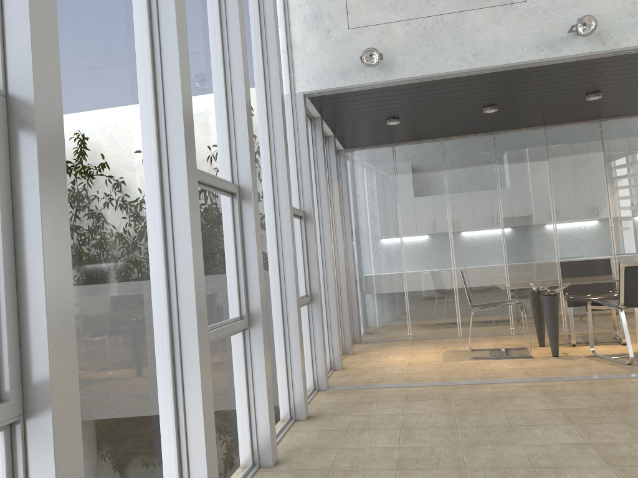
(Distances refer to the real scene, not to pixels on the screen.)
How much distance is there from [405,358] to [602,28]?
373 cm

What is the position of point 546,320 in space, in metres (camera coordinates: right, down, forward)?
(2.31, 0.83, 5.61)

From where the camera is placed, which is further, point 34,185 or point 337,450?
point 337,450

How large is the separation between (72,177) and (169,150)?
64 cm

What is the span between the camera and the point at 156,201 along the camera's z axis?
2250 mm

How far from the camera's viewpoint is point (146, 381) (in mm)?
2044

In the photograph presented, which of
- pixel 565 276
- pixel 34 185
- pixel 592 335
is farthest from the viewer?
pixel 565 276

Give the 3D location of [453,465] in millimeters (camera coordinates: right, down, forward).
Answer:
(710, 1198, 2923)

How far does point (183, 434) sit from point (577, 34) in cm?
439

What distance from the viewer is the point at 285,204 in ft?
13.4

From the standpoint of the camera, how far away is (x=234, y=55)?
324 cm

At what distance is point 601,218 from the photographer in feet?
23.3

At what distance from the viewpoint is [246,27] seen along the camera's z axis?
3794mm

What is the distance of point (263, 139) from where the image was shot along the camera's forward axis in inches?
156

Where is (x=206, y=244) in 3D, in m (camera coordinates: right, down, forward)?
(-0.56, 0.03, 2.74)

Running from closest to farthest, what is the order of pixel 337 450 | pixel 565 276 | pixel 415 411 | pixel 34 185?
pixel 34 185, pixel 337 450, pixel 415 411, pixel 565 276

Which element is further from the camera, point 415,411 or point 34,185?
point 415,411

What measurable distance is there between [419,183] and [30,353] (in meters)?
6.60

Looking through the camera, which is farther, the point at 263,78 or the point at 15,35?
the point at 263,78

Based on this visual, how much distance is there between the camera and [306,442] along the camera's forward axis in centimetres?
351

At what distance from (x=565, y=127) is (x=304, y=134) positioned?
4050mm

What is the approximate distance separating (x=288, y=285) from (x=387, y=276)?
3696mm

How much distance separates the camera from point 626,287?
4.99m
